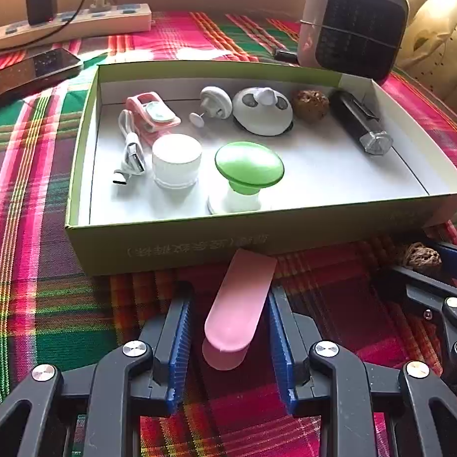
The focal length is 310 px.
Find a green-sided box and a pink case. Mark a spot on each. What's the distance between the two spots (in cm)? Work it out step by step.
Green-sided box: pixel (335, 192), depth ≈ 18.5 cm
Pink case: pixel (231, 325), depth ≈ 9.9 cm
Gap in the image plane ≈ 8.5 cm
Depth gap = 18.5 − 9.9 = 8.6 cm
Distance = √(gap in the image plane² + depth gap²) = √(8.5² + 8.6²) = 12.1 cm
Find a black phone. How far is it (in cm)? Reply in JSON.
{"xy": [44, 70], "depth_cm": 22.3}
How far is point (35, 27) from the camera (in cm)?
28.1
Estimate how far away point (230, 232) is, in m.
0.12
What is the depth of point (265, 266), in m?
0.12
